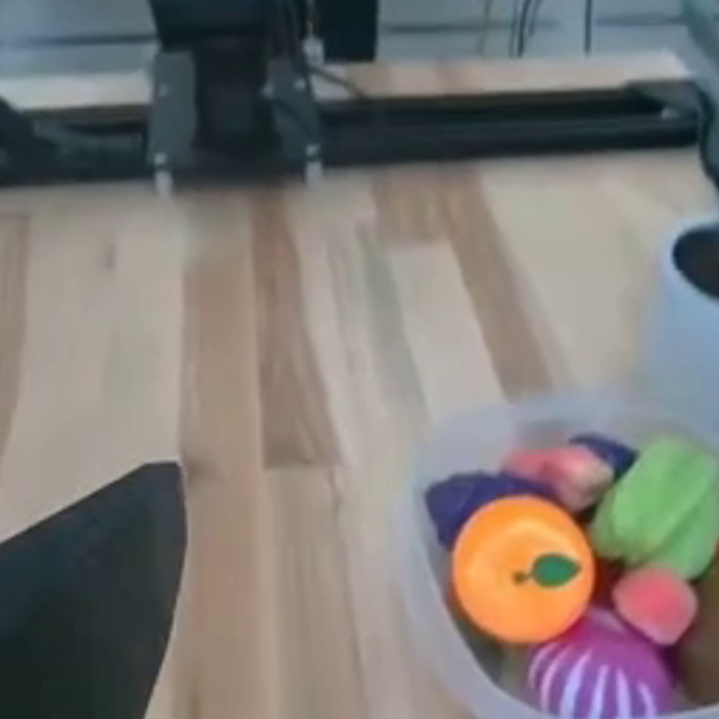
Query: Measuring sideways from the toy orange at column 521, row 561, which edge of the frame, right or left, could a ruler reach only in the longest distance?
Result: Left
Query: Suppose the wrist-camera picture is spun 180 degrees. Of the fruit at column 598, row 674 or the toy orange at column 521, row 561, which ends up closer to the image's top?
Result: The fruit
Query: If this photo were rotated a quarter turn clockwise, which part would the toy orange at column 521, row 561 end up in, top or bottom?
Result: Bottom
